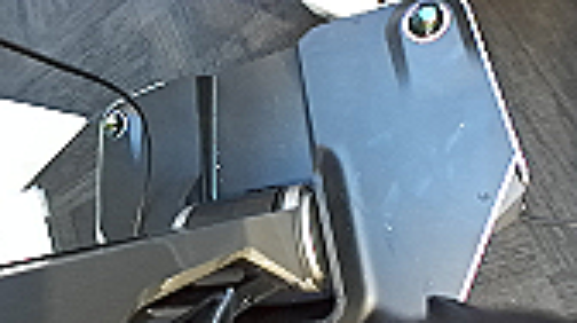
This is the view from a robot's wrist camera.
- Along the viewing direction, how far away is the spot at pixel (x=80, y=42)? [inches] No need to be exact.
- 39 inches
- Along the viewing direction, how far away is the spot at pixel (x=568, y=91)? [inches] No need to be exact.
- 22 inches
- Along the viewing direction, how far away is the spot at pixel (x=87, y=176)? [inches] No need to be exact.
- 38 inches
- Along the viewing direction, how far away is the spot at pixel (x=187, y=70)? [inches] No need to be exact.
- 33 inches
